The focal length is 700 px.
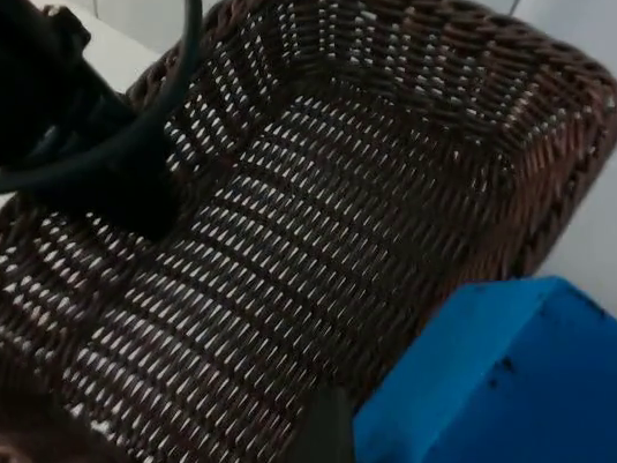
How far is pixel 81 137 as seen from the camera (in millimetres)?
284

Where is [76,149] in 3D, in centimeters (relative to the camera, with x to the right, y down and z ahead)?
(-9.3, -3.3, 28.3)

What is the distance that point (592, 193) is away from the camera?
0.558 meters

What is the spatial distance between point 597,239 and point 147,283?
1.233ft

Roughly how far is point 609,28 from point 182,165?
0.937ft

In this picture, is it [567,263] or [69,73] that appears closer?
[69,73]

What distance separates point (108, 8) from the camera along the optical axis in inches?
29.69

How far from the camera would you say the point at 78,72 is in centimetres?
28.4

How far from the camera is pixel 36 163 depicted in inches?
10.70

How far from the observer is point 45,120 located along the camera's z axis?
0.900ft

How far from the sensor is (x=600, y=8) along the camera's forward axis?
453 mm

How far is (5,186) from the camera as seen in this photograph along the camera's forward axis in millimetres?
267

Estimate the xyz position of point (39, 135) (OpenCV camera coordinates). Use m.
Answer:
(-0.104, -0.037, 0.273)

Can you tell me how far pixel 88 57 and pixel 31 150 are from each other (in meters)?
0.518

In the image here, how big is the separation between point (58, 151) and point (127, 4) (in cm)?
50.6
